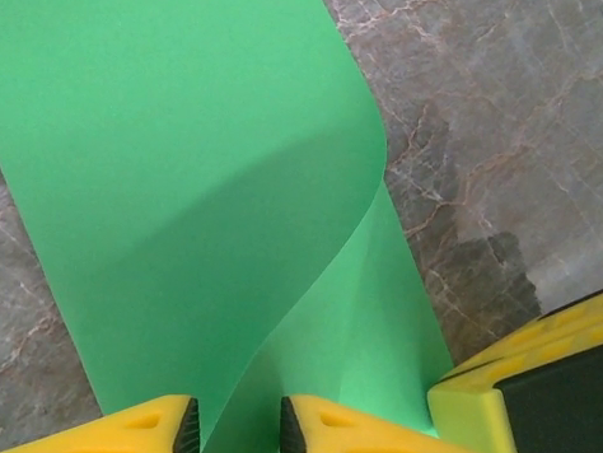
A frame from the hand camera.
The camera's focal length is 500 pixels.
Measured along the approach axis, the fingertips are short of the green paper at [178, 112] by 6.1 centimeters.
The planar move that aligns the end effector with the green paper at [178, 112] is 1.6 centimeters to the left and 4.3 centimeters up.
